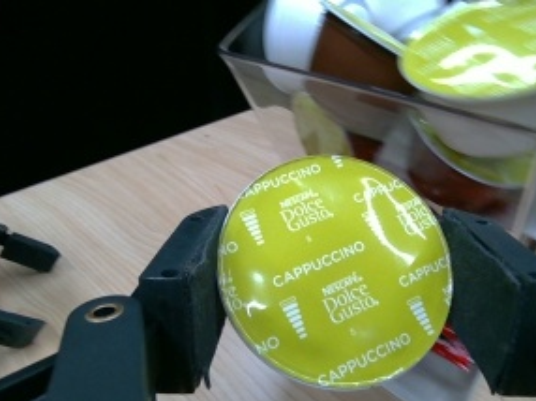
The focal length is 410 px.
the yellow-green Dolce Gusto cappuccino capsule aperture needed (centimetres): 4.6
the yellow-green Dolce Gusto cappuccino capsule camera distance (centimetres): 7.8
